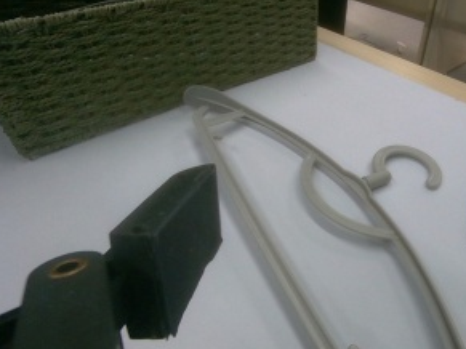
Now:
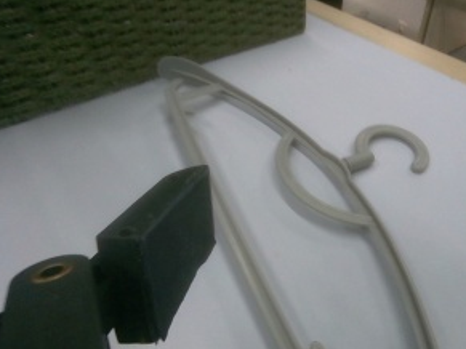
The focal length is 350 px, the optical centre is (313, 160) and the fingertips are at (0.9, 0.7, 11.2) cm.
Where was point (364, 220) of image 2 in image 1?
[386, 233]
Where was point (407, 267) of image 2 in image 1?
[430, 276]
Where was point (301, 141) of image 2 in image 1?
[323, 162]
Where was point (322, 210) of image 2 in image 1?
[347, 225]
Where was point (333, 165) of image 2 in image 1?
[354, 184]
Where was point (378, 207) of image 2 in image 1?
[399, 222]
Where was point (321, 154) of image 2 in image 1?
[341, 174]
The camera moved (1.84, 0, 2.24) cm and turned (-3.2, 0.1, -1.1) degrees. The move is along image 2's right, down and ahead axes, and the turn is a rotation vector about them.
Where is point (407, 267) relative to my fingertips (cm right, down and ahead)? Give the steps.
In image 1: (430, 276)
Lens distortion: small
Corrected for the turn = (430, 276) rotated by (3.2, -0.1, 1.1) degrees = (425, 257)
Shift in x = 425 − 407 = 18 px
Pixels from centre = 425 − 313 = 112 px
Depth = (focal length × move right − pixels from centre × move ahead) ÷ shift = (350 × 1.84 − 112 × 2.24) ÷ 18 = (644 − 250.88) ÷ 18 = 393.12 ÷ 18 = 21.8 cm
Right of the camera = (x − centre x) × depth ÷ focal length = (407 − 313) × 21.8 ÷ 350 = 5.9 cm
Down from the camera = (y − centre y) × depth ÷ focal length = (267 − 160) × 21.8 ÷ 350 = 6.7 cm
From the fingertips = (right, down, depth) − fingertips = (5.9, 6.7, 21.8) − (0.9, 0.7, 11.2) = (5.0, 6.0, 10.6) cm
Is that point where the fingertips would close? no
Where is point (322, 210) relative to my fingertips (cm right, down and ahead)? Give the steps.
In image 1: (347, 225)
Lens distortion: small
Corrected for the turn = (347, 225) rotated by (3.2, -0.1, 1.1) degrees = (345, 206)
Shift in x = 345 − 322 = 23 px
Pixels from centre = 345 − 313 = 32 px
Depth = (focal length × move right − pixels from centre × move ahead) ÷ shift = (350 × 1.84 − 32 × 2.24) ÷ 23 = (644 − 71.68) ÷ 23 = 572.32 ÷ 23 = 24.9 cm
Right of the camera = (x − centre x) × depth ÷ focal length = (322 − 313) × 24.9 ÷ 350 = 0.6 cm
Down from the camera = (y − centre y) × depth ÷ focal length = (210 − 160) × 24.9 ÷ 350 = 3.6 cm
From the fingertips = (right, down, depth) − fingertips = (0.6, 3.6, 24.9) − (0.9, 0.7, 11.2) = (-0.3, 2.9, 13.7) cm
Is that point where the fingertips would close? no
